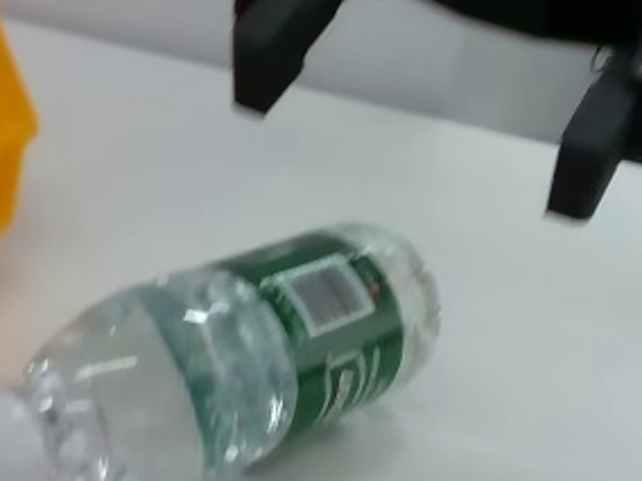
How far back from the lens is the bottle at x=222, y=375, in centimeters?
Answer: About 36.5 centimeters.
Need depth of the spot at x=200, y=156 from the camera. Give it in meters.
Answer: About 0.646 meters from the camera.
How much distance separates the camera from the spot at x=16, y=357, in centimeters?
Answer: I'd estimate 44.5 centimeters.
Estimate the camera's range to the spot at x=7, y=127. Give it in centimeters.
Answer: About 45.9 centimeters from the camera.
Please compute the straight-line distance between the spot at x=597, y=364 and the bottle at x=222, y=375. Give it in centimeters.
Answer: Close to 21.0 centimeters.
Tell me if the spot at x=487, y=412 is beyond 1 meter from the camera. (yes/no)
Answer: no
